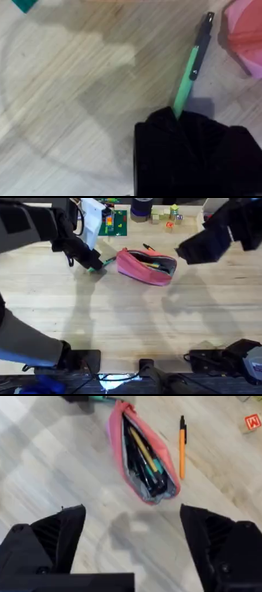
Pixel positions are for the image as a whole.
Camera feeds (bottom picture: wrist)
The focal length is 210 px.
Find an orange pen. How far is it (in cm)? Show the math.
Pixel: (181, 444)
Endpoints: (182, 415), (182, 479)
Size in the image = 479 - 415 = 64 px
Real size: about 14.6 cm
Distance = focal length * real size / size in the image = 210 * 14.6 / 64 = 47.9 cm
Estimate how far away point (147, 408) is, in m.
0.485
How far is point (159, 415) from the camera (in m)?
0.484
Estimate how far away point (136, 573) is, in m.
0.474
